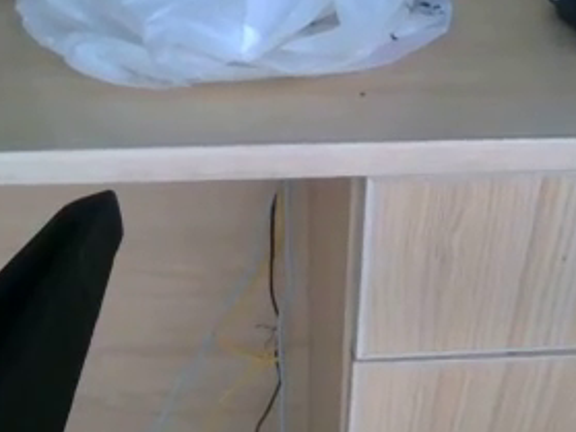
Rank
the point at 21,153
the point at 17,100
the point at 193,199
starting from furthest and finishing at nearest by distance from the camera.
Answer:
the point at 193,199
the point at 17,100
the point at 21,153

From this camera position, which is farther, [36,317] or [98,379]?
[98,379]

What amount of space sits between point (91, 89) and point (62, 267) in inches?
11.15

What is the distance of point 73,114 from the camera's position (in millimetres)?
345

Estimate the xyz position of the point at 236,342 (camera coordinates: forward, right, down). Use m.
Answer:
(1.023, -0.072, 0.191)

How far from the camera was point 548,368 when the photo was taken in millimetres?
414

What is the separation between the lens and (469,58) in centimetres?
39.6

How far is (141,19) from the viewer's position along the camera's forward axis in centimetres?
28.7

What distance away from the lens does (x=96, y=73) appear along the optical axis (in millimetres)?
369

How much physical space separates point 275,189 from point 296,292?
0.550 feet

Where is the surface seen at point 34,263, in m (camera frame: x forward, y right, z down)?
(0.106, -0.038, 0.007)

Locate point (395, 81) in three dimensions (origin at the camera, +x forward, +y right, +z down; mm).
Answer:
(372, 61, -73)

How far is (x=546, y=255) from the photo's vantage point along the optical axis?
0.359 metres

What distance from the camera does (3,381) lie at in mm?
85

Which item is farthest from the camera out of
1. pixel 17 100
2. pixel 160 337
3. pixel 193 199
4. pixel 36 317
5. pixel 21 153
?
pixel 160 337

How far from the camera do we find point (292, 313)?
96.9cm

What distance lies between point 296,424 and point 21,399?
108.7cm

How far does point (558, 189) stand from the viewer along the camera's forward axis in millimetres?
333

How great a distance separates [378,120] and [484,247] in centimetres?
9.0

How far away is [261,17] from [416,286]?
0.166 meters

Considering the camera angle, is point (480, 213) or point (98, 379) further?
point (98, 379)

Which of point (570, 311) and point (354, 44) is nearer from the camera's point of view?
point (354, 44)

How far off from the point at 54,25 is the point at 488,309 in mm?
292
